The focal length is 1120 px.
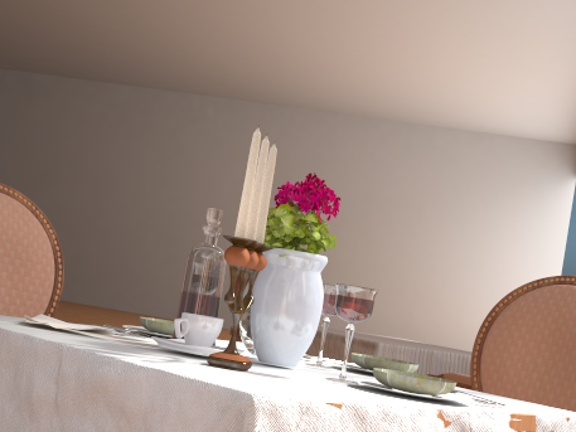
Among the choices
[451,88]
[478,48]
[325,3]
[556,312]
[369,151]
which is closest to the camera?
[556,312]

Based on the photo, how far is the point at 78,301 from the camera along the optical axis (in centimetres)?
1991

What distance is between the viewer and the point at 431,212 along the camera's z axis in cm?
1900

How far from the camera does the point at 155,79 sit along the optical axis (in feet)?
62.6

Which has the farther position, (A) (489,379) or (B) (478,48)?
(B) (478,48)

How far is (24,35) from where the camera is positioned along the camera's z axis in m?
17.1

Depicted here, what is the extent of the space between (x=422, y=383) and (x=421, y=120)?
17507mm

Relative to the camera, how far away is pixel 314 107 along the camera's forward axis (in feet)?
63.2

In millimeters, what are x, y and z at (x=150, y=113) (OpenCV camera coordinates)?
(-2453, -1817, 20019)

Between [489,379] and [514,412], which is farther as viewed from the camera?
[489,379]

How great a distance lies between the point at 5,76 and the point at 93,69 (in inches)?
93.5

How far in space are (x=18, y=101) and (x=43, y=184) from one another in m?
1.62

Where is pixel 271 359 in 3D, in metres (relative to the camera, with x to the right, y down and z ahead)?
(-0.02, 0.22, 1.67)

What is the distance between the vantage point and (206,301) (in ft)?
5.64

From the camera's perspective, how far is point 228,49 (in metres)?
15.7

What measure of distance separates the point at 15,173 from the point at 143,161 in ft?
7.91

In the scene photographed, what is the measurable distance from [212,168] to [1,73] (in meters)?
4.38

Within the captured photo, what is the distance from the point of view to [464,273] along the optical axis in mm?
18804

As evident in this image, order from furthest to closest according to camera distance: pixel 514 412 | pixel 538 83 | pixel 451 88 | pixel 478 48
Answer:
1. pixel 451 88
2. pixel 538 83
3. pixel 478 48
4. pixel 514 412

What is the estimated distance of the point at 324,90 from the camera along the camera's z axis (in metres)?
17.5

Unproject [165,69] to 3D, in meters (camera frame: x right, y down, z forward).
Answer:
(-1.96, -2.34, 17.99)

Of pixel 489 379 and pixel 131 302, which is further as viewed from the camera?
pixel 131 302

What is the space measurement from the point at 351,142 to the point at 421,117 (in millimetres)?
1423
